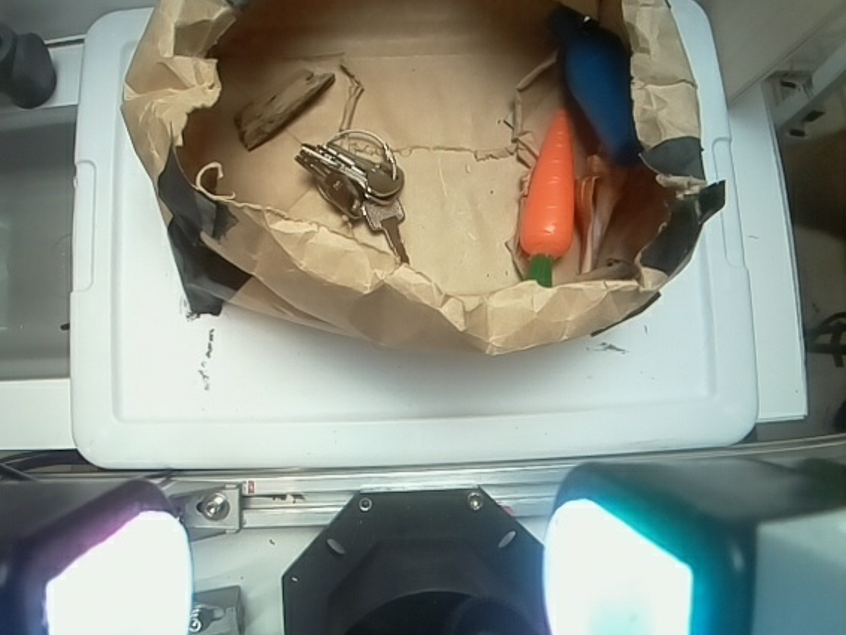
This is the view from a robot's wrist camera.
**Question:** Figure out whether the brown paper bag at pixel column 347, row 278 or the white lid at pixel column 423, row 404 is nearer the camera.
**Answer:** Should be the brown paper bag.

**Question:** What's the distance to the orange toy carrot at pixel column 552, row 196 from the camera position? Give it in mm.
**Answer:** Around 274 mm.

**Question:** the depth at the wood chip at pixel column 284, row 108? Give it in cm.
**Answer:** About 30 cm from the camera.

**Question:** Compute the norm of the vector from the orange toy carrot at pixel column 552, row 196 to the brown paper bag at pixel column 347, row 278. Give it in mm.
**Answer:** Around 155 mm, point to point.

